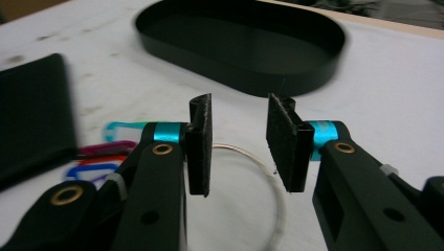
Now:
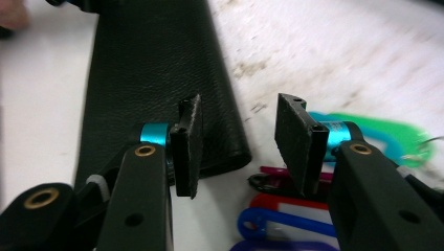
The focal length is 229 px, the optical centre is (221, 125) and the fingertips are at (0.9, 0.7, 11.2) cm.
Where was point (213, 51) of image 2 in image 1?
[65, 104]
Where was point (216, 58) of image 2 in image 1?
[67, 105]
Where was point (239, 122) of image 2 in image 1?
[76, 136]
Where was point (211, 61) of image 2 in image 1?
[61, 108]
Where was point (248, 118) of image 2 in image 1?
[85, 135]
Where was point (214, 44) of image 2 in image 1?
[67, 100]
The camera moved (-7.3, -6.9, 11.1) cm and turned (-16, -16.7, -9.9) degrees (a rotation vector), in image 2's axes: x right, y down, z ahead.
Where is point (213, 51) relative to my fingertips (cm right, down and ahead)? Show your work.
In image 1: (65, 104)
Lens distortion: small
Corrected for the turn = (65, 104) rotated by (16, 16.7, 9.9) degrees = (151, 24)
Shift in x = 151 − 213 = -62 px
Pixels from centre = 151 − 221 = -70 px
Depth = (focal length × move right − pixels from centre × move ahead) ÷ shift = (229 × (-7.3) − (-70) × 11.1) ÷ (-62) = (-1671.7 − (-777)) ÷ (-62) = -894.7 ÷ (-62) = 14.4 cm
Right of the camera = (x − centre x) × depth ÷ focal length = (213 − 221) × 14.4 ÷ 229 = -0.5 cm
Down from the camera = (y − centre y) × depth ÷ focal length = (51 − 125) × 14.4 ÷ 229 = -4.7 cm
From the fingertips = (right, down, depth) − fingertips = (-0.5, -4.7, 14.4) − (0.9, 0.7, 11.2) = (-1.4, -5.4, 3.2) cm
If I closed now, would that point be between the fingertips? no
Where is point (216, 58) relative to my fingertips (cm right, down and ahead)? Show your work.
In image 1: (67, 105)
Lens distortion: small
Corrected for the turn = (67, 105) rotated by (16, 16.7, 9.9) degrees = (153, 25)
Shift in x = 153 − 216 = -63 px
Pixels from centre = 153 − 221 = -68 px
Depth = (focal length × move right − pixels from centre × move ahead) ÷ shift = (229 × (-7.3) − (-68) × 11.1) ÷ (-63) = (-1671.7 − (-754.8)) ÷ (-63) = -916.9 ÷ (-63) = 14.6 cm
Right of the camera = (x − centre x) × depth ÷ focal length = (216 − 221) × 14.6 ÷ 229 = -0.3 cm
Down from the camera = (y − centre y) × depth ÷ focal length = (58 − 125) × 14.6 ÷ 229 = -4.3 cm
From the fingertips = (right, down, depth) − fingertips = (-0.3, -4.3, 14.6) − (0.9, 0.7, 11.2) = (-1.2, -5.0, 3.4) cm
If I closed now, would that point be between the fingertips? no
